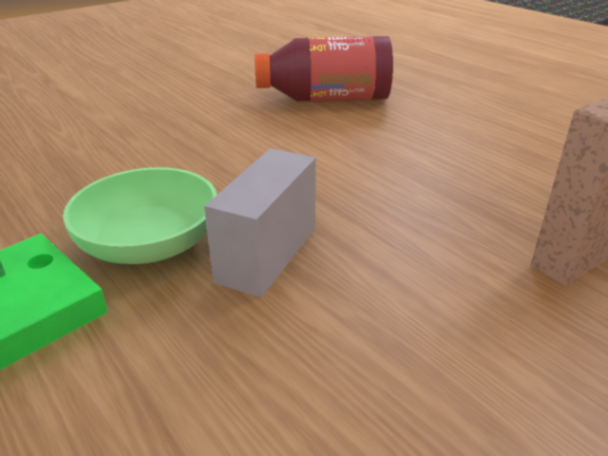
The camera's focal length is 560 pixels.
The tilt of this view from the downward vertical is 56 deg.
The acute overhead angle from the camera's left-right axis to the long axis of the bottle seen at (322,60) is 4 deg.
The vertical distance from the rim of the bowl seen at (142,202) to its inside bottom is 2 cm.
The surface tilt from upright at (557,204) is 0 deg.
